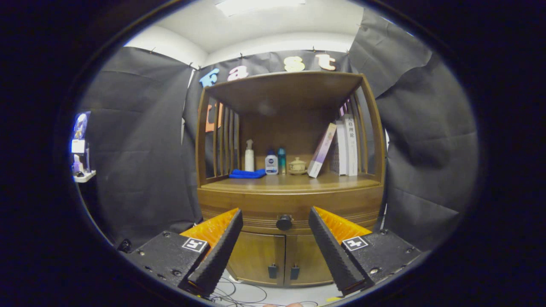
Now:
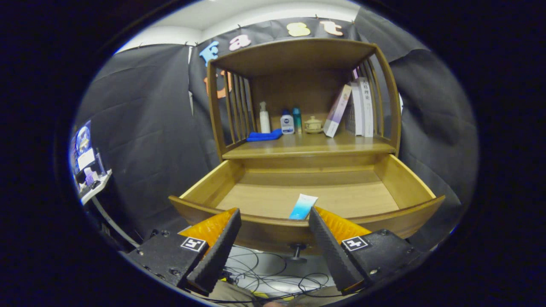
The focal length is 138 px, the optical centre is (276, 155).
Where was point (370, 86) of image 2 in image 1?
[355, 123]
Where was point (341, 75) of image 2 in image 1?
[328, 113]
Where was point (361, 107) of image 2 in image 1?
[346, 146]
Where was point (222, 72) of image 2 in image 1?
[215, 103]
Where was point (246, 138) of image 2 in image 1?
[228, 174]
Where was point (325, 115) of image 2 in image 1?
[309, 156]
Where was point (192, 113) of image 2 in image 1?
[181, 141]
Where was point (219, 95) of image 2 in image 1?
[207, 129]
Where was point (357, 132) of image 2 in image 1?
[341, 172]
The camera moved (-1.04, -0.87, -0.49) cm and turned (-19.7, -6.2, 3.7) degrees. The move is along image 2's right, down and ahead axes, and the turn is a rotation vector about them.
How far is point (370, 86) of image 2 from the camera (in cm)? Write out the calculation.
In image 1: (355, 123)
Lens distortion: too large to triangulate
Depth by eye ≈ 34.3 cm
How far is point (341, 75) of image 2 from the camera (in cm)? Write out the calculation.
In image 1: (328, 113)
Lens distortion: too large to triangulate
Depth by eye ≈ 50.3 cm
